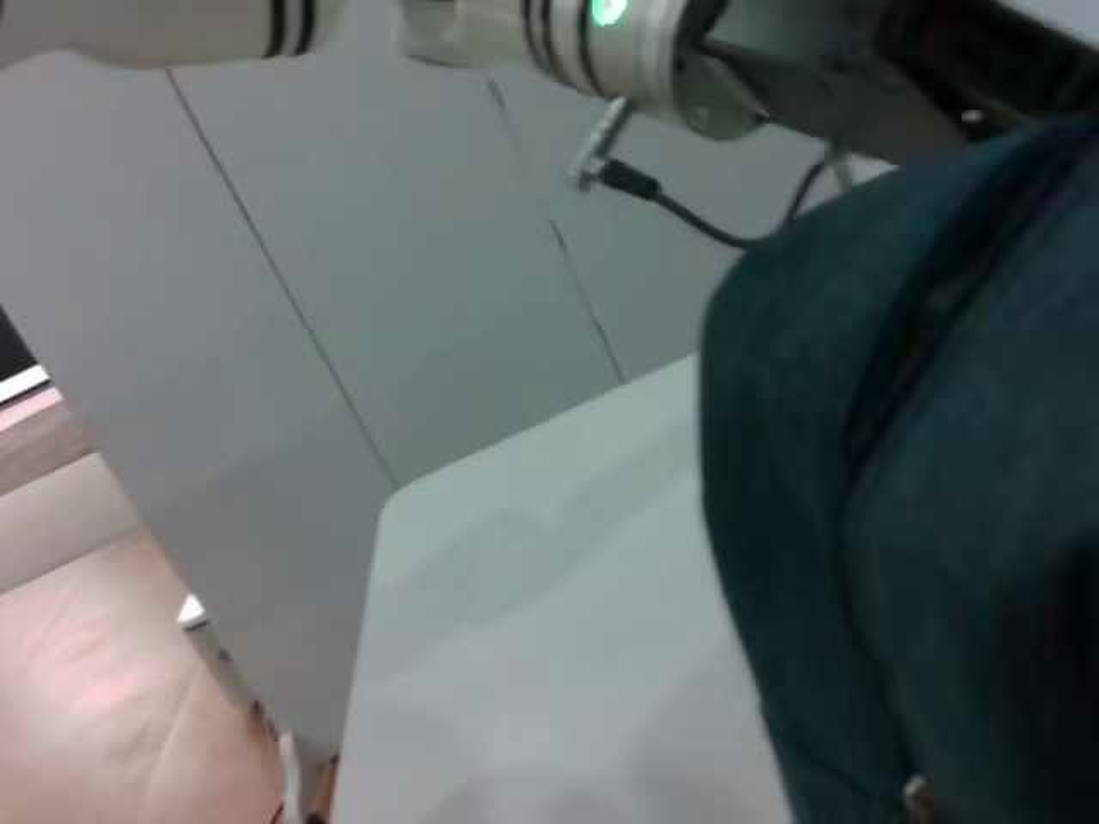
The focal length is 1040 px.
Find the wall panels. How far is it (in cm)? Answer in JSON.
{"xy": [344, 309], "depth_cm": 130.2}
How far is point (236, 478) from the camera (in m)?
1.41
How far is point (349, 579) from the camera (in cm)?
150.2
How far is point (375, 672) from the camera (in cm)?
48.1
